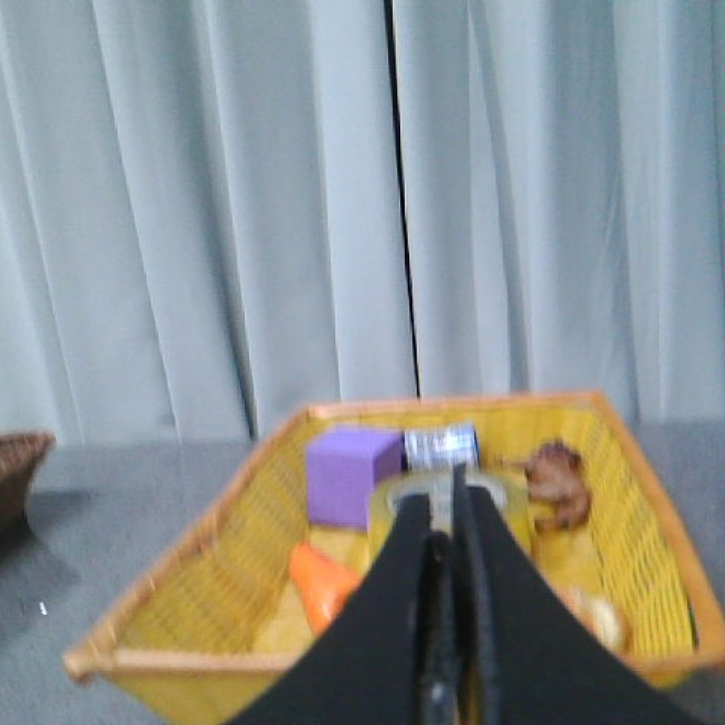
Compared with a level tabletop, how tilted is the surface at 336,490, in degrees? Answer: Around 90 degrees
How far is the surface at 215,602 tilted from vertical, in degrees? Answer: Around 34 degrees
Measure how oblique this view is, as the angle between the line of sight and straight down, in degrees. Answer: Around 77 degrees
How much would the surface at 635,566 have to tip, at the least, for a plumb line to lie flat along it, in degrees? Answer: Around 26 degrees
